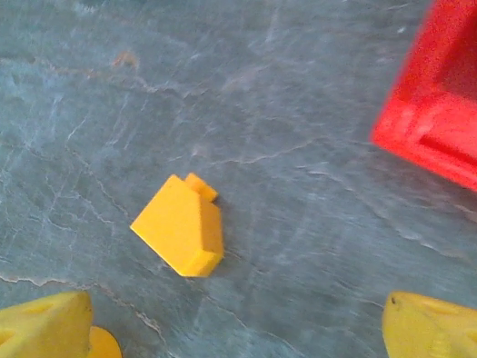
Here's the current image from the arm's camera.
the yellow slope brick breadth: 4.1 cm
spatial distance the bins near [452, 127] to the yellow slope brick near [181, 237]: 10.6 cm
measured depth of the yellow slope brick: 14.0 cm
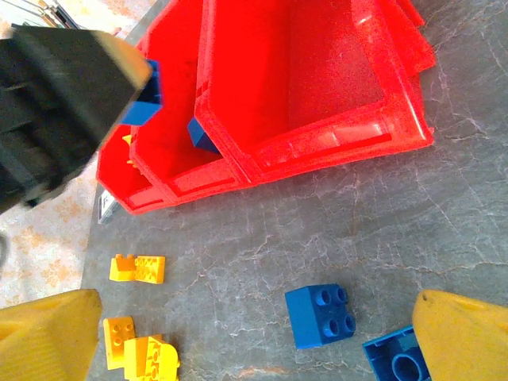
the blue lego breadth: 3.5 cm
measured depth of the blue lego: 17.3 cm
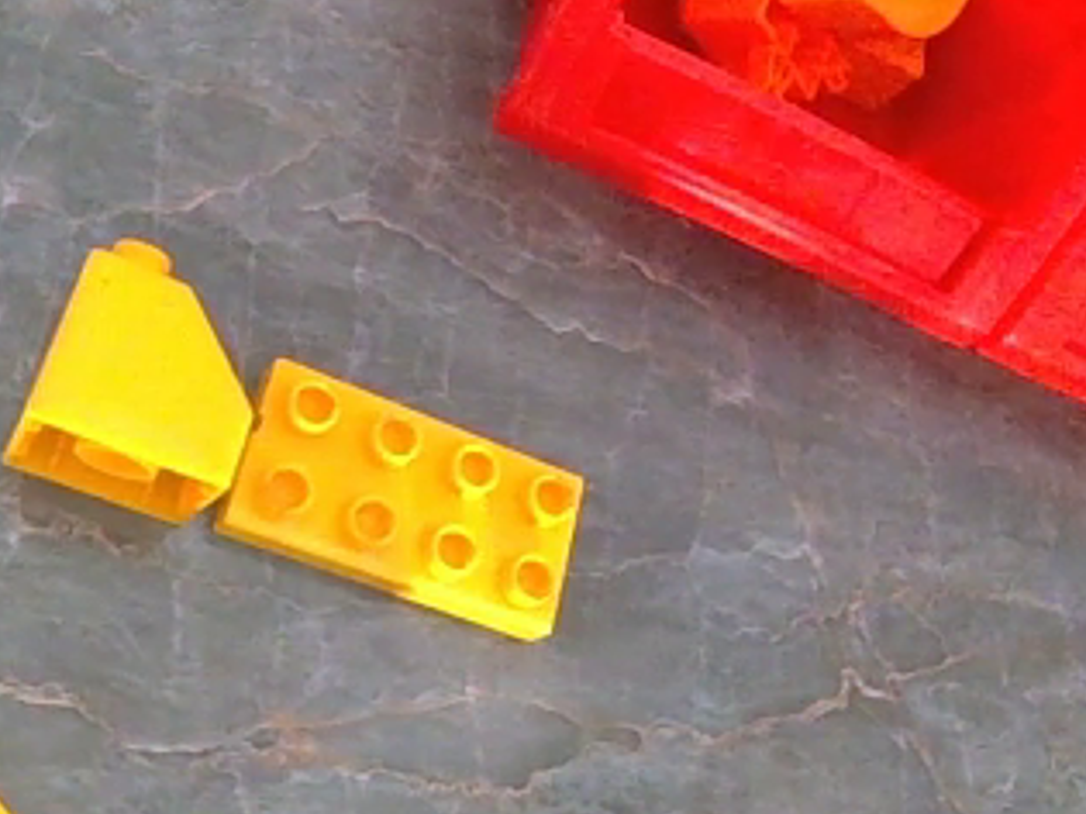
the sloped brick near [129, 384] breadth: 3.1 cm
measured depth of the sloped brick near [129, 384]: 20.3 cm
